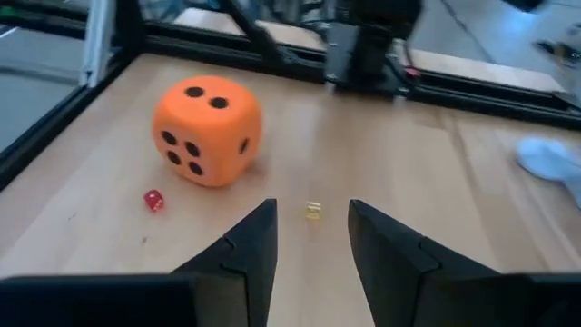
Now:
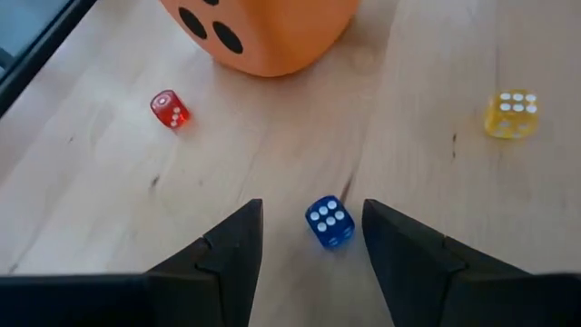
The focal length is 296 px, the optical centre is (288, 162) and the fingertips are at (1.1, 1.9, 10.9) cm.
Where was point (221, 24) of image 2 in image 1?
[191, 158]
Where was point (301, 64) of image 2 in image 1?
[228, 182]
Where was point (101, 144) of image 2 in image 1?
[100, 219]
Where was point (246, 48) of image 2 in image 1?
[203, 173]
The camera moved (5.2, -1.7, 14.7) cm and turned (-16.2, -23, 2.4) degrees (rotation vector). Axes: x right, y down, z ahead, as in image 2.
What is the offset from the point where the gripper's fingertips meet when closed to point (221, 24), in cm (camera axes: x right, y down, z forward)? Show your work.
Same point in image 1: (191, 158)
Lens distortion: small
Without the rotation = (191, 158) rotated by (16.2, 23, -2.4) degrees = (311, 74)
Parallax in x = 311 - 221 = 90 px
Pixels from centre = 311 - 288 = 23 px
Depth = (focal length · move right - pixels from centre · move ahead) / parallax = (296 · 5.2 - 23 · 14.7) / 90 = (1539.2 - 338.1) / 90 = 1201.1 / 90 = 13.3 cm
Right of the camera = (x - centre x) · depth / focal length = (221 - 288) · 13.3 / 296 = -3.0 cm
Down from the camera = (y - centre y) · depth / focal length = (24 - 162) · 13.3 / 296 = -6.2 cm
Offset = (right, down, depth) - fingertips = (-3.0, -6.2, 13.3) - (1.1, 1.9, 10.9) = (-4.1, -8.1, 2.4) cm
Between the fingers? no
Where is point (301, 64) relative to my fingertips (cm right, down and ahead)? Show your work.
Same point in image 1: (228, 182)
Lens distortion: small
Without the rotation = (228, 182) rotated by (16.2, 23, -2.4) degrees = (348, 96)
Parallax in x = 348 - 301 = 47 px
Pixels from centre = 348 - 288 = 60 px
Depth = (focal length · move right - pixels from centre · move ahead) / parallax = (296 · 5.2 - 60 · 14.7) / 47 = (1539.2 - 882) / 47 = 657.2 / 47 = 14.0 cm
Right of the camera = (x - centre x) · depth / focal length = (301 - 288) · 14.0 / 296 = 0.6 cm
Down from the camera = (y - centre y) · depth / focal length = (64 - 162) · 14.0 / 296 = -4.6 cm
Offset = (right, down, depth) - fingertips = (0.6, -4.6, 14.0) - (1.1, 1.9, 10.9) = (-0.5, -6.5, 3.1) cm
Between the fingers? no
